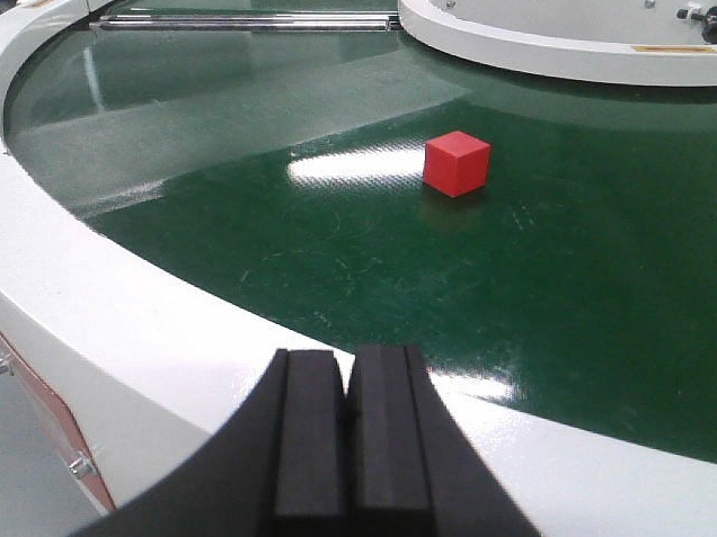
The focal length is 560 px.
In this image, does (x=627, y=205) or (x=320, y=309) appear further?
(x=627, y=205)

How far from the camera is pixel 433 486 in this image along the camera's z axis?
76 millimetres

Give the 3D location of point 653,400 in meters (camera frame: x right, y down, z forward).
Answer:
(0.139, 0.062, 0.270)

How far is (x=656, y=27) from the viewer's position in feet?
3.30

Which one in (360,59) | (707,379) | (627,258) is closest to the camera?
(707,379)

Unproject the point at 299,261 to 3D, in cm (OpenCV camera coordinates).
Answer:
(-3.8, -0.4, 35.7)

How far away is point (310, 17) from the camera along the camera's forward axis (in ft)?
2.81

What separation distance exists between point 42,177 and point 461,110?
0.39 meters

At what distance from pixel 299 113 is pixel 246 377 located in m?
0.39

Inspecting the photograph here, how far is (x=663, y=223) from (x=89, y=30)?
32.03 inches

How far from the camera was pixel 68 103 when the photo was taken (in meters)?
0.59

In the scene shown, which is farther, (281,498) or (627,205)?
(627,205)

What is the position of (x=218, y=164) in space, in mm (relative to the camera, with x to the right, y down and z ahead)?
(-119, -88, 467)

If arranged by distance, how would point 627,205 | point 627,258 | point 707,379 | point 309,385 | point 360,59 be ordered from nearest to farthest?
point 309,385 → point 707,379 → point 627,258 → point 627,205 → point 360,59

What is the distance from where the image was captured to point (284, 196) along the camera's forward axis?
42.6 cm

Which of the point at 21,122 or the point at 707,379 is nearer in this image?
the point at 707,379

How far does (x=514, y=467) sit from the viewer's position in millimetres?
191

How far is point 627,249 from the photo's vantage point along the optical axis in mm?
369

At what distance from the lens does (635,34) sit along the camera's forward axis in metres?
1.06

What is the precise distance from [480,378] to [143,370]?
15.8cm

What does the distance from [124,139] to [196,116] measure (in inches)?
3.05

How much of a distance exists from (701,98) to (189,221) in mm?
529

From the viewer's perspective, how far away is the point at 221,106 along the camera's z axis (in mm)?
579
